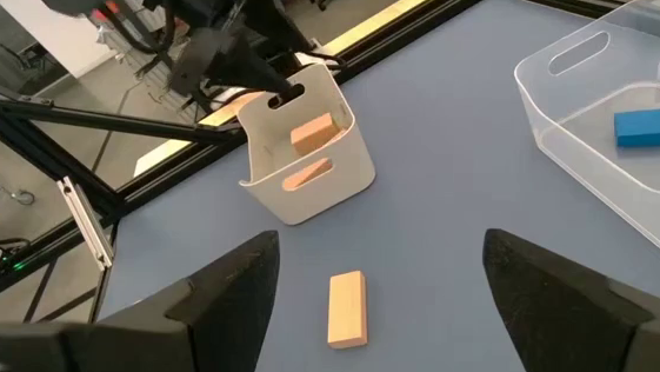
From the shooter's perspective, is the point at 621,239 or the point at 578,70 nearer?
the point at 621,239

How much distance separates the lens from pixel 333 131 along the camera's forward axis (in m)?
0.481

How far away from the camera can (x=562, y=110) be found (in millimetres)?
352

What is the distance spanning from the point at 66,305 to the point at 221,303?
2.506 meters

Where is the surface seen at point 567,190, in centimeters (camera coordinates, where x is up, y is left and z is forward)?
(-0.3, -19.9, 31.1)

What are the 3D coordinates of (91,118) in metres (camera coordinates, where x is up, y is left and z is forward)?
(0.094, 0.331, 0.534)

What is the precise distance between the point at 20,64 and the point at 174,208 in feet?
16.822

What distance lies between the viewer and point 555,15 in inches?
18.72

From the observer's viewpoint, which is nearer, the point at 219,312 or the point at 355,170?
the point at 219,312

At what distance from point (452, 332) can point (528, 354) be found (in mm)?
213

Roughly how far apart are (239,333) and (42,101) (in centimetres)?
59.0

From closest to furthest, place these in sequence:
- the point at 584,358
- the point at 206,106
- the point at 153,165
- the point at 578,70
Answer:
the point at 584,358 → the point at 578,70 → the point at 153,165 → the point at 206,106

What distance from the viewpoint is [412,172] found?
1.336ft

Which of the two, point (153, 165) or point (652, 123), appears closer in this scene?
point (652, 123)

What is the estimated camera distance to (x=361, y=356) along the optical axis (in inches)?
11.80

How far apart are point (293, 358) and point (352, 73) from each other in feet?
1.423

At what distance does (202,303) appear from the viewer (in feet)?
0.213

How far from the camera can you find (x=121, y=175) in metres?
2.772

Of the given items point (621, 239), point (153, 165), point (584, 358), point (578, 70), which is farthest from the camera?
point (153, 165)

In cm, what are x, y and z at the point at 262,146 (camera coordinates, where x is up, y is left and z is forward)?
(5.5, 9.2, 53.3)

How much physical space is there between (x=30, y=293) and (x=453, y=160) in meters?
2.762

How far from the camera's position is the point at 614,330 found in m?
0.060

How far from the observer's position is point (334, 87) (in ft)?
1.489
